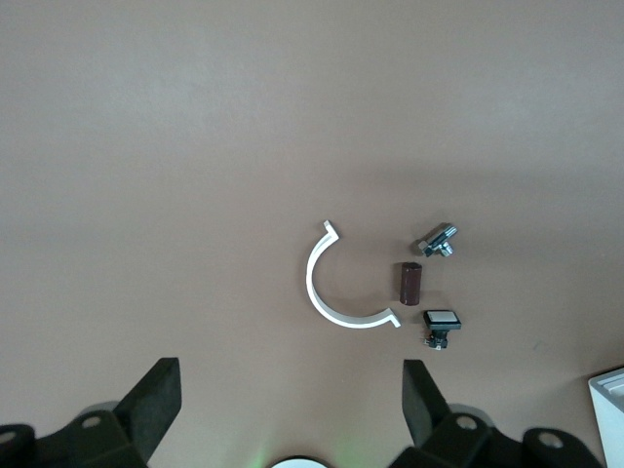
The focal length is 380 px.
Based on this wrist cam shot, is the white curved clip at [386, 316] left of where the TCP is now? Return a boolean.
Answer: false
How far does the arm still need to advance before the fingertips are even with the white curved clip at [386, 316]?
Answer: 16.5 in
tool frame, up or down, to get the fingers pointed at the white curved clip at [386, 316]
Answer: down
